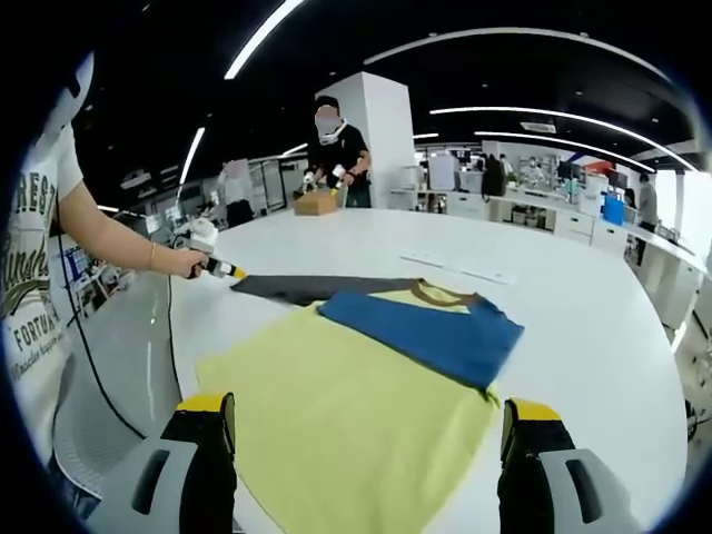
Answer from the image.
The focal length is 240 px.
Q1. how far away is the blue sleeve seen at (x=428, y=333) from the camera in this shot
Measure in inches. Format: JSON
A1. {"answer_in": 12.9}

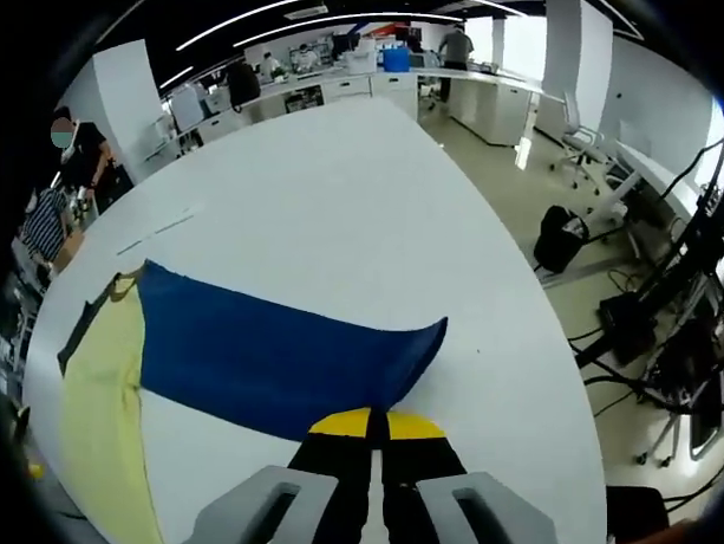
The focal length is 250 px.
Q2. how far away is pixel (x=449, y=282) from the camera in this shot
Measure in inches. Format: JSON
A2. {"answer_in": 8.3}

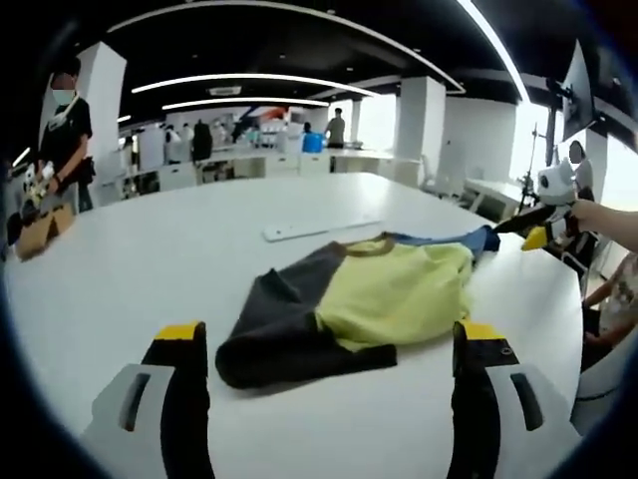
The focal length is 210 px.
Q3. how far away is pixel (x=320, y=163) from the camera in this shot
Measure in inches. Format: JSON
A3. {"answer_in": 94.1}

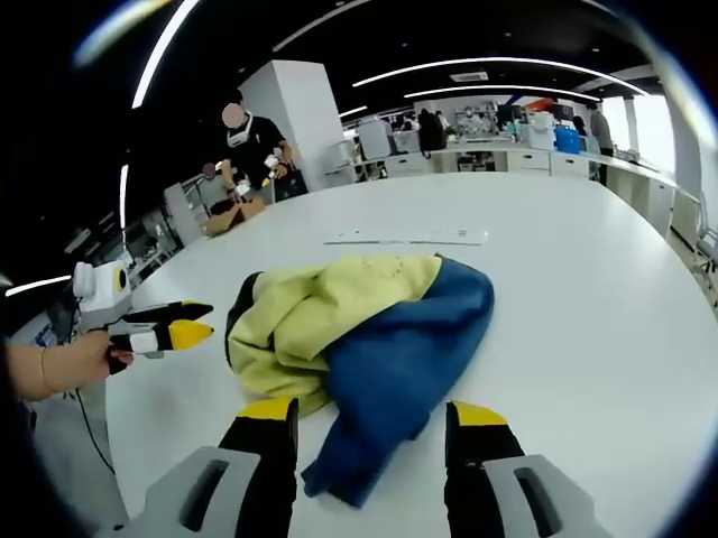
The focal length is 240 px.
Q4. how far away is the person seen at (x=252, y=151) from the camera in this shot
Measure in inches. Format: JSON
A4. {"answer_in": 46.6}

